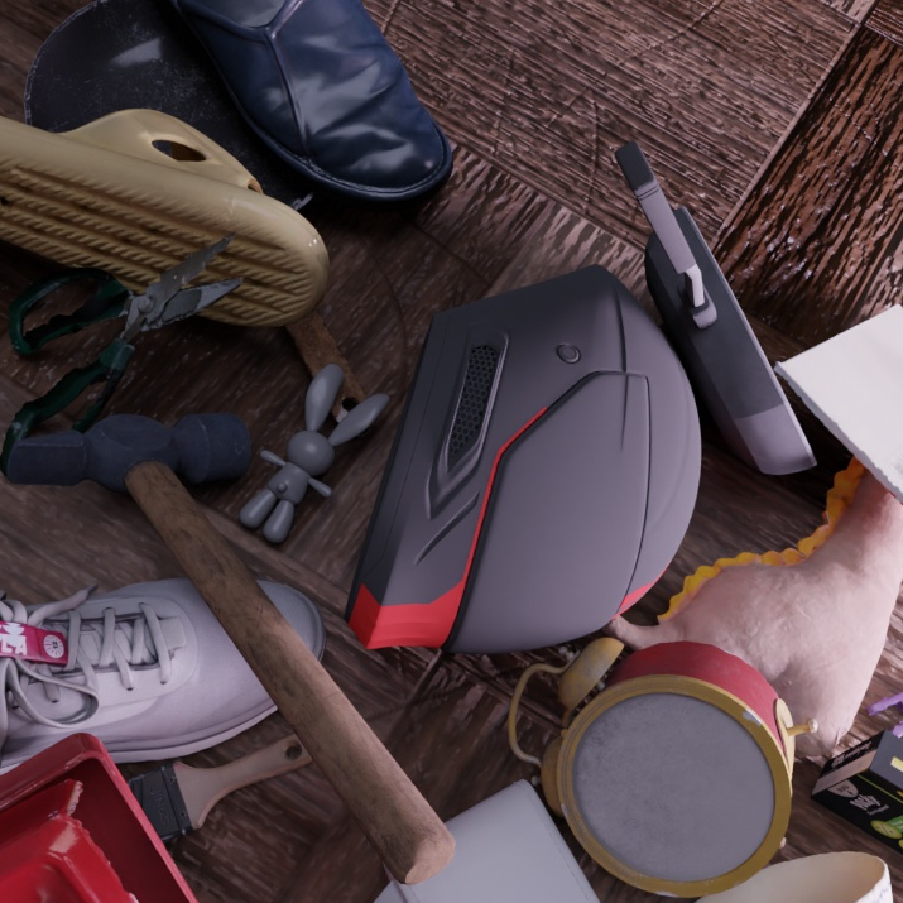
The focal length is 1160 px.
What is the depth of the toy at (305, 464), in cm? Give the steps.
Endpoints: (342, 371), (244, 528)
True span ≈ 11.0 cm
Span in the image = √((342 − 244)² + (528 − 371)²) = 185 px
Depth = focal length × true span ÷ span in the image = 1160 × 11.0 ÷ 185 = 69.0 cm
